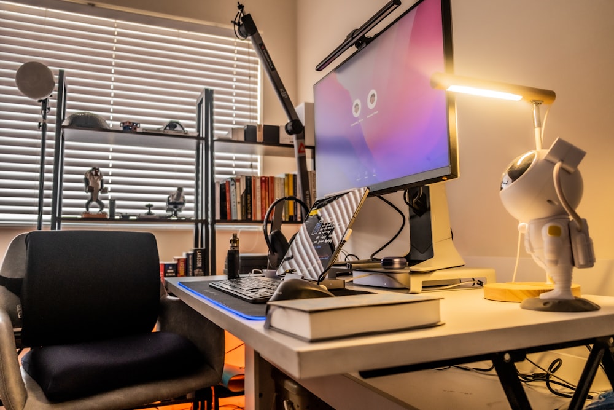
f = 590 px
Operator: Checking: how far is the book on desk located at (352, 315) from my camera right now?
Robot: Somewhere near 79.5 centimeters.
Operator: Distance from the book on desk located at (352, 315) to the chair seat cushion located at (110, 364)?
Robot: Close to 86.1 centimeters.
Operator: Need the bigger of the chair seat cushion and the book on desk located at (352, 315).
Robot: I'd go with the chair seat cushion.
